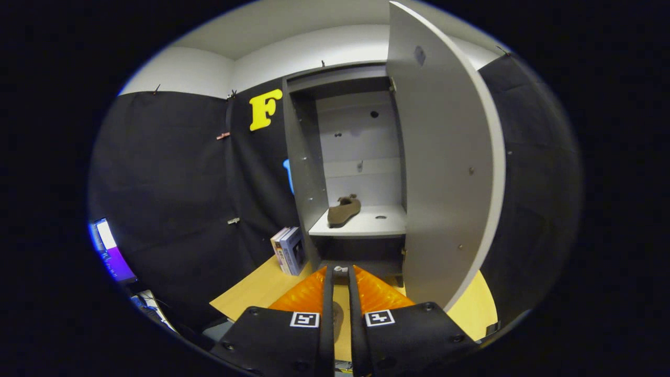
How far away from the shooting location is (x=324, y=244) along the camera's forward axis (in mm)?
695

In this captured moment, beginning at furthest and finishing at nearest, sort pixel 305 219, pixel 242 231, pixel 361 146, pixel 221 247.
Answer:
pixel 242 231 → pixel 221 247 → pixel 361 146 → pixel 305 219

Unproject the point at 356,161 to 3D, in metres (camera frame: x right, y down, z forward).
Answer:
(0.079, -0.175, 0.755)

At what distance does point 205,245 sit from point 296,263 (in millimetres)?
630

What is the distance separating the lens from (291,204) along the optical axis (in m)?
1.019

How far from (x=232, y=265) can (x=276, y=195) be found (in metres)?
0.671

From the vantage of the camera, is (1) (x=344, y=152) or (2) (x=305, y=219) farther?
(1) (x=344, y=152)

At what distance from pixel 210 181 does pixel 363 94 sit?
3.388 feet

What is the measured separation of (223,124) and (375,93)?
1010 millimetres

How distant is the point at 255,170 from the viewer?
98.3cm

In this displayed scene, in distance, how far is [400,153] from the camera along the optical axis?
0.702 meters

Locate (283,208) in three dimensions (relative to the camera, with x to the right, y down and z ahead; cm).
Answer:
(-34.1, 9.4, 102.4)

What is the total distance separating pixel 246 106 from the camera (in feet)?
2.912

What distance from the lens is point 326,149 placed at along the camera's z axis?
0.766 metres

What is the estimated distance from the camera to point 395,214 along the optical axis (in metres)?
0.635

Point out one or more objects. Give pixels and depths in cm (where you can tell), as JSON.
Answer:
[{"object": "door", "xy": [445, 167]}, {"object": "shelf", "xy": [367, 223], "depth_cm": 58.3}, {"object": "wooden table", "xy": [252, 290], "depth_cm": 58.0}, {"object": "cabinet", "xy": [345, 157], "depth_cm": 76.0}]

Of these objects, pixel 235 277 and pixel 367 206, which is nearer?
pixel 367 206

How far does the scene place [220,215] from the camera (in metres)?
0.912
